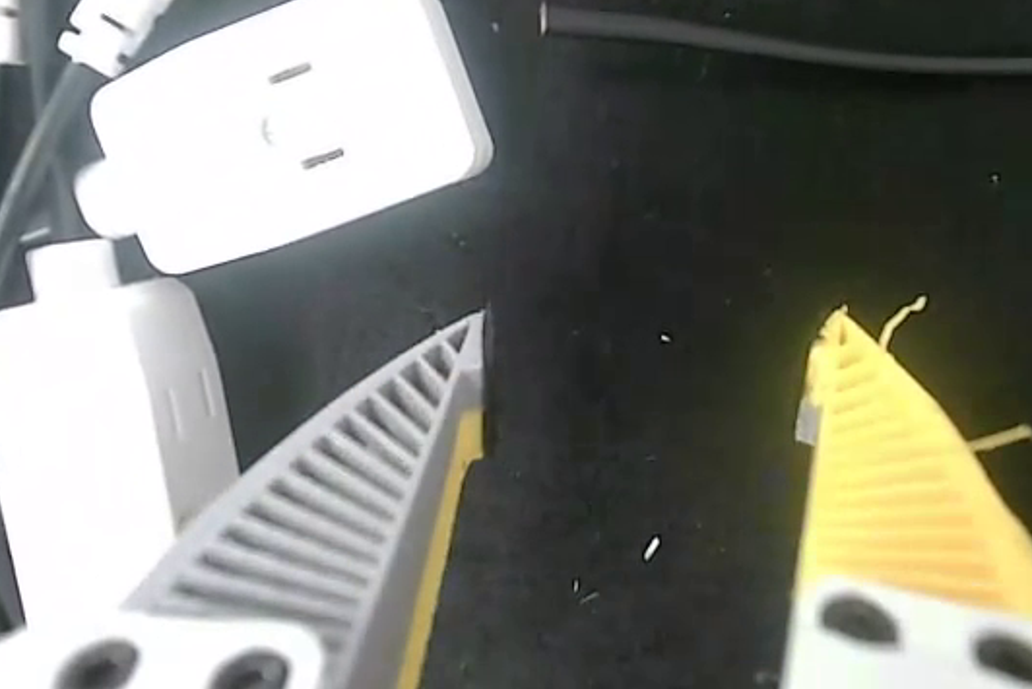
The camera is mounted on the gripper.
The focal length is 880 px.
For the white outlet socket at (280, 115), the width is 0.030m.
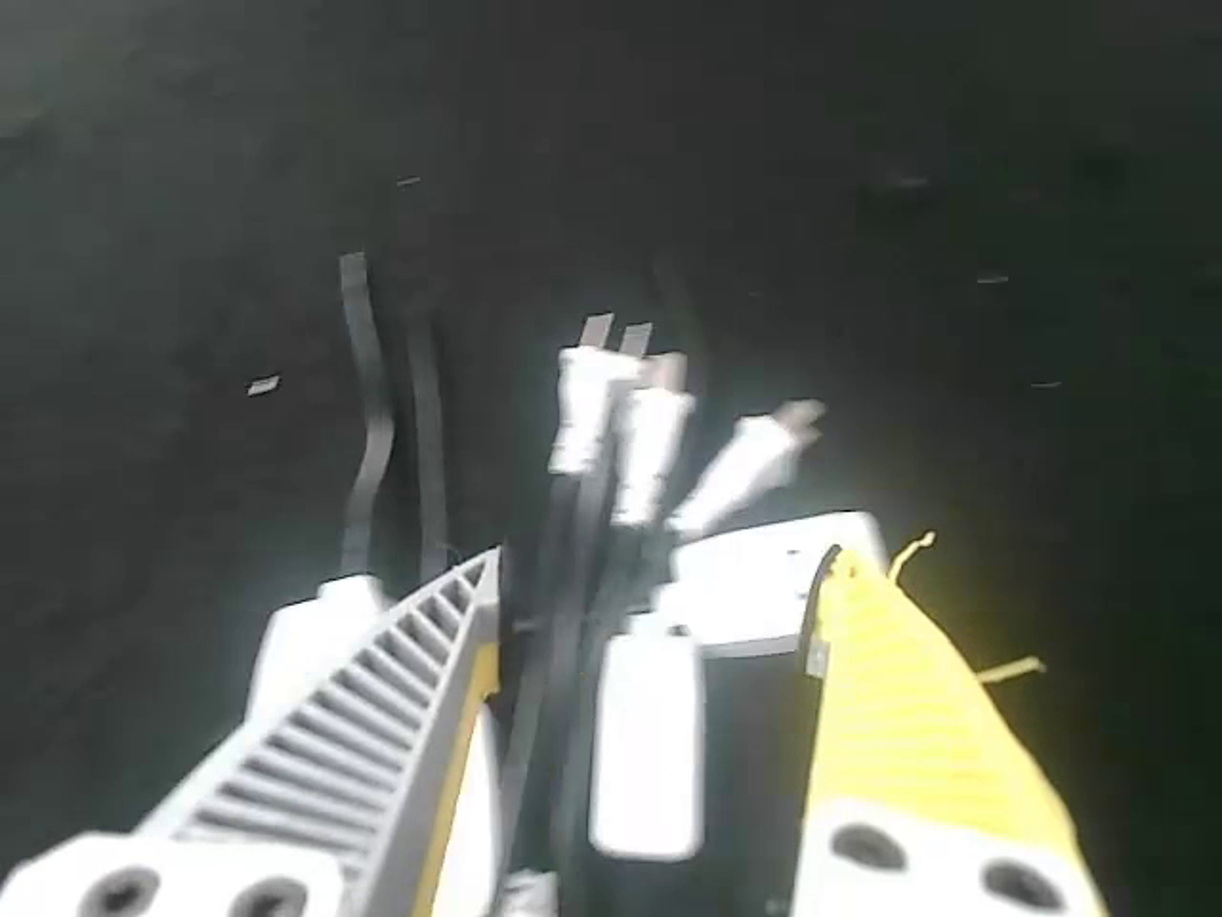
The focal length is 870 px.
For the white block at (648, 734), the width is 0.026m.
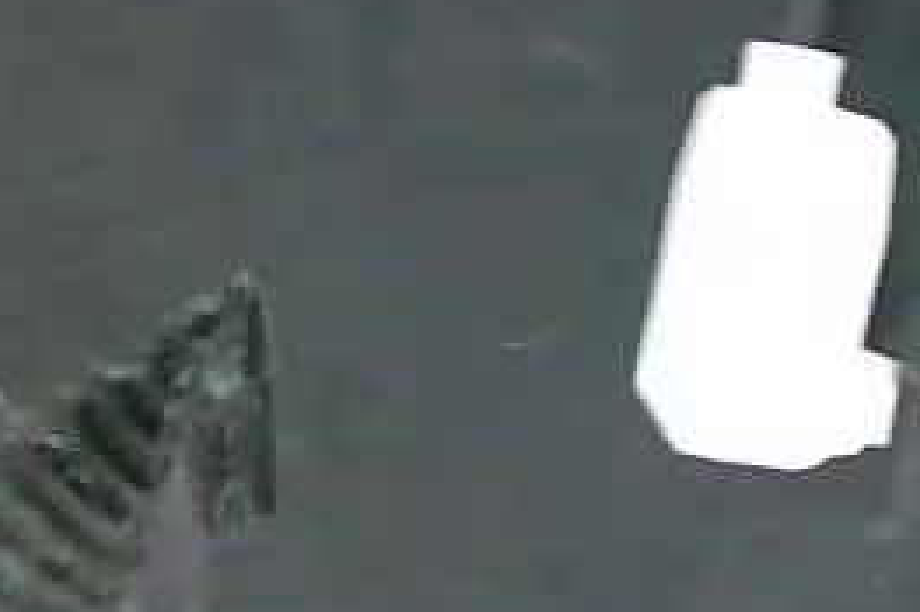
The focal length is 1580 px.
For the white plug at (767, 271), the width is 0.031m.
